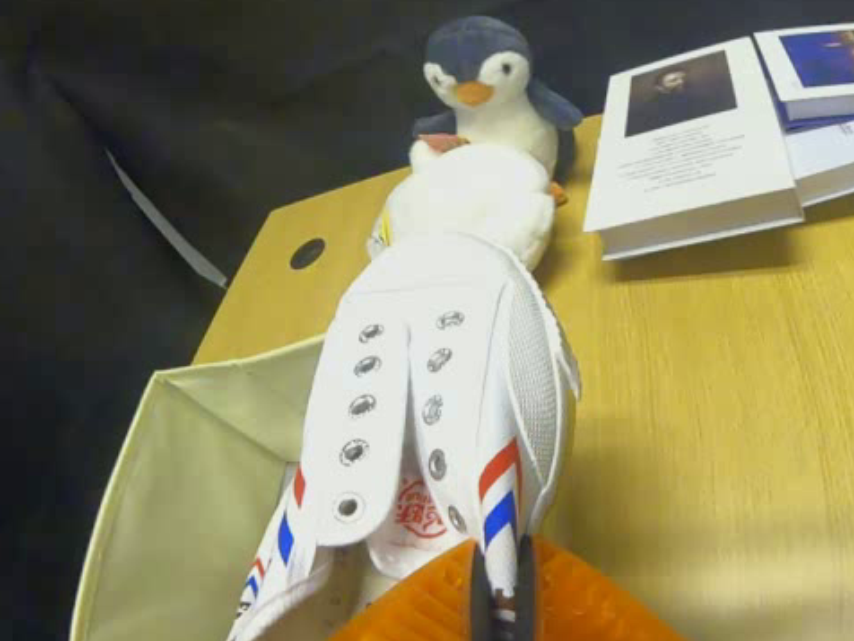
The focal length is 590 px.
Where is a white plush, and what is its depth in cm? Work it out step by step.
Position in the image: (474, 193)
Opposite edges: (388, 196), (554, 209)
Size in pixels = sqrt((554 - 388)^2 + (209 - 196)^2) = 167 px
Physical size: about 14.7 cm
Depth = focal length * physical size / size in pixels = 590 * 14.7 / 167 = 51.9 cm
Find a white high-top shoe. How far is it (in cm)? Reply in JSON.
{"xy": [465, 480], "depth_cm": 14.1}
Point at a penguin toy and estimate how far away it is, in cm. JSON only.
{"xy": [481, 79], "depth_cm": 49.8}
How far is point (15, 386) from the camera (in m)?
0.684
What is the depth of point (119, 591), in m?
0.291
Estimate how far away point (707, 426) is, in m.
0.374
